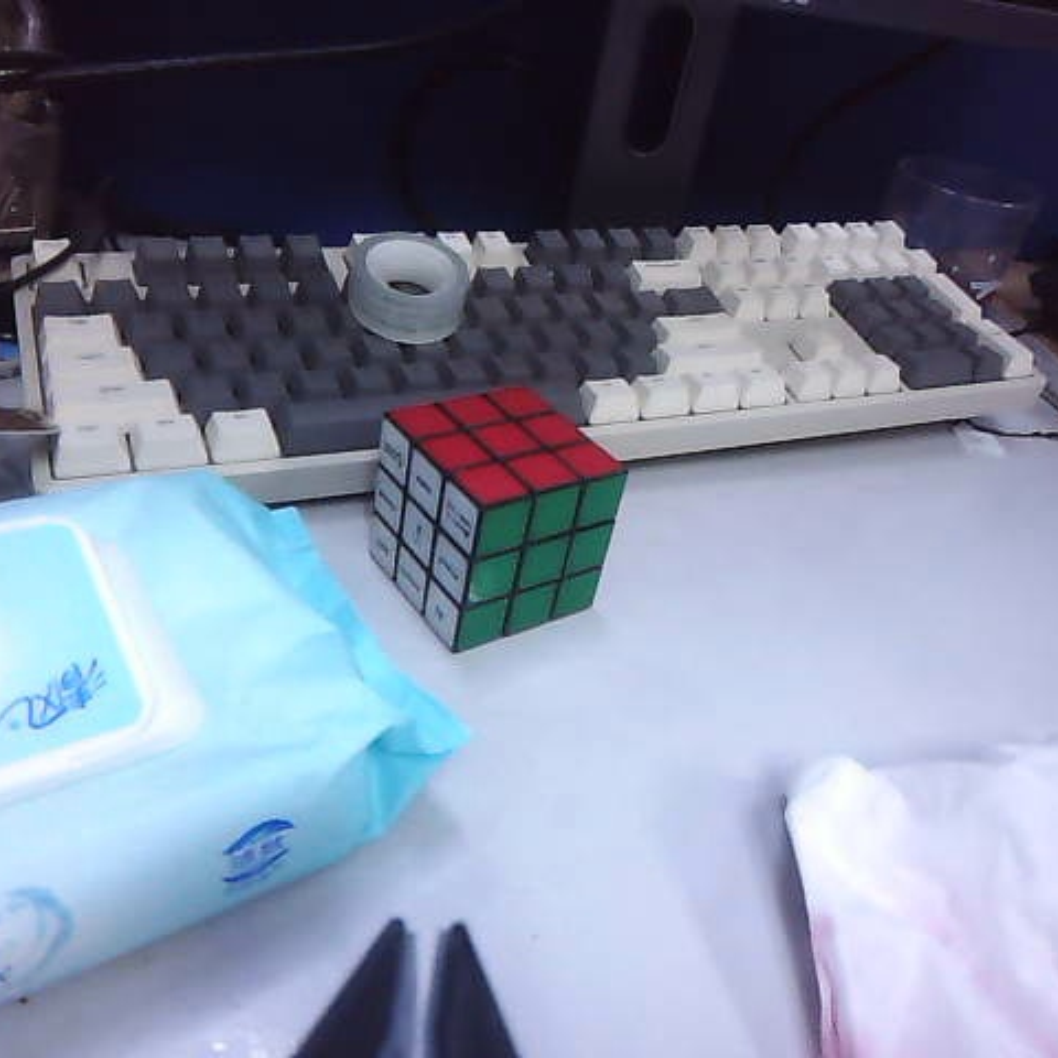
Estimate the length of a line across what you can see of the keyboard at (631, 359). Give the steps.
True size ~ 42.1 cm
Endpoints: (22, 374), (1027, 350)
Apparent size = sqrt((1027 - 22)**2 + (374 - 350)**2) = 1005 px
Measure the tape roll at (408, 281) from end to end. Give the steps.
True size ~ 4.6 cm
Endpoints: (349, 288), (466, 288)
Apparent size = 466 - 349 = 117 px
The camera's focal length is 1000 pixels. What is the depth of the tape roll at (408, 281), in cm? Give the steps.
Distance = focal length * true size / apparent size = 1000 * 4.6 / 117 = 39.3 cm
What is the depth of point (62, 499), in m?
0.25
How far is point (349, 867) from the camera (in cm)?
24.8
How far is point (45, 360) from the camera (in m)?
0.36
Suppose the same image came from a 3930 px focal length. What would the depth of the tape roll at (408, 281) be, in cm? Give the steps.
Distance = focal length * true size / apparent size = 3930 * 4.6 / 117 = 154.5 cm
